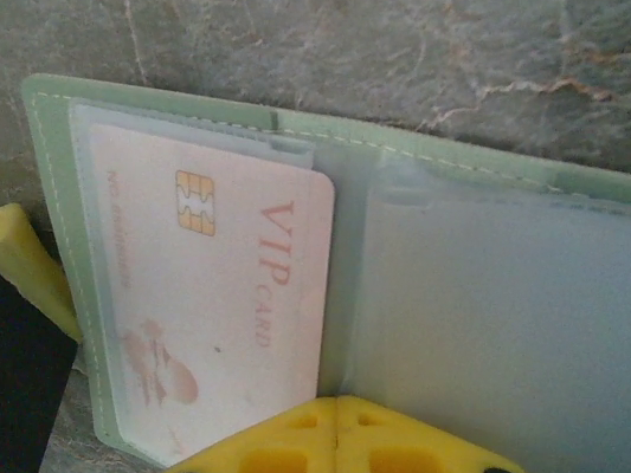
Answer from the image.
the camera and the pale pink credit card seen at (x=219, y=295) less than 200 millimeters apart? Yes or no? Yes.
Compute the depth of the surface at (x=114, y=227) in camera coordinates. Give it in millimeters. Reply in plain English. I'd estimate 110 millimeters.
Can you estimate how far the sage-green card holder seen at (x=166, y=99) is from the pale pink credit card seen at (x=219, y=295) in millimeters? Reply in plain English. I get 41 millimeters.
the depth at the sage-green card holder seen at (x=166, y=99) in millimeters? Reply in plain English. 92 millimeters or so.
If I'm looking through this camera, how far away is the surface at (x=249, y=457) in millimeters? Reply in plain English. Close to 70 millimeters.
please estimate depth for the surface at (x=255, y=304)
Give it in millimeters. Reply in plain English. Somewhere near 95 millimeters.
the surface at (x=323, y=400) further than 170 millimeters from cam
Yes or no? No.
